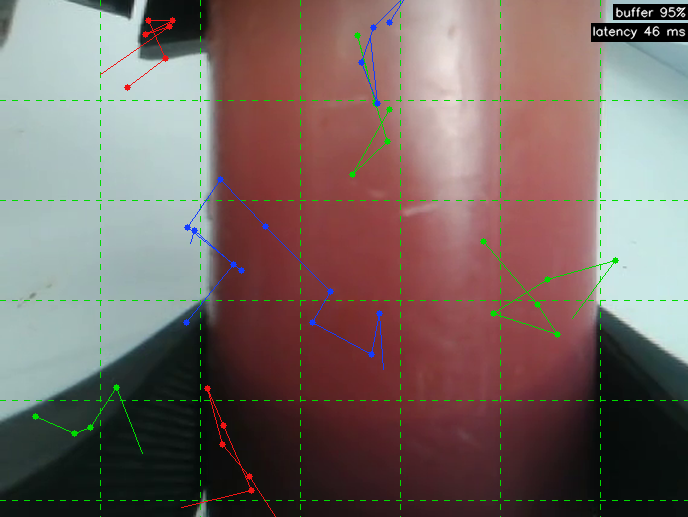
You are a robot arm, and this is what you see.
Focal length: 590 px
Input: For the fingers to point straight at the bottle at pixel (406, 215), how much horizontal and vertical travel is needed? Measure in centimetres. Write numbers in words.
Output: right zero centimetres, then up four centimetres
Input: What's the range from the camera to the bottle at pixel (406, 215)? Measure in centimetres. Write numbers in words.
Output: eight centimetres
